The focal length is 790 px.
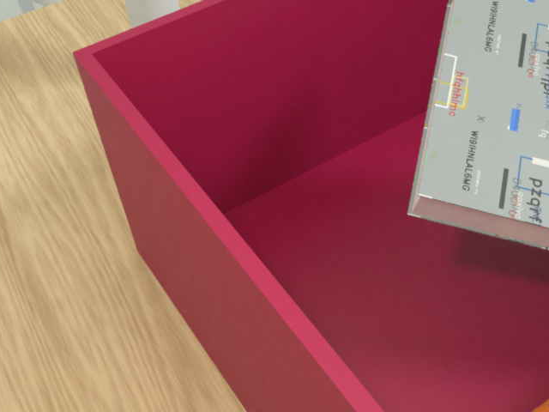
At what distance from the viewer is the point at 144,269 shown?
543 millimetres

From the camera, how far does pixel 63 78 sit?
0.697m

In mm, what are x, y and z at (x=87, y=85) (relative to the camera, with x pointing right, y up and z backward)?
(-102, 66, -434)

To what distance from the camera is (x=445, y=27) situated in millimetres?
470

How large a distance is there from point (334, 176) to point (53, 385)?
0.801ft

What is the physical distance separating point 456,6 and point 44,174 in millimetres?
341

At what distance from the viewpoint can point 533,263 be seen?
1.688 ft

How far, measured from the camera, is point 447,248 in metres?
0.529

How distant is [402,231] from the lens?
0.543 metres

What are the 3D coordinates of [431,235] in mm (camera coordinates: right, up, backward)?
(108, -20, -538)

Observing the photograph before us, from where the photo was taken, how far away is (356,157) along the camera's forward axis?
596 millimetres

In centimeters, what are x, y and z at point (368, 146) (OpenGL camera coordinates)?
(7.2, 4.6, -60.3)

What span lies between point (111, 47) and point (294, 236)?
0.188 metres

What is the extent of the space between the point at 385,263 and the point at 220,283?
0.186 metres

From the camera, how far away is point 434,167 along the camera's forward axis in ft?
1.318

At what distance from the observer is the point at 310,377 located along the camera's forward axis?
11.98 inches

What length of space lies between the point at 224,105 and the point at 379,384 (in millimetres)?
198
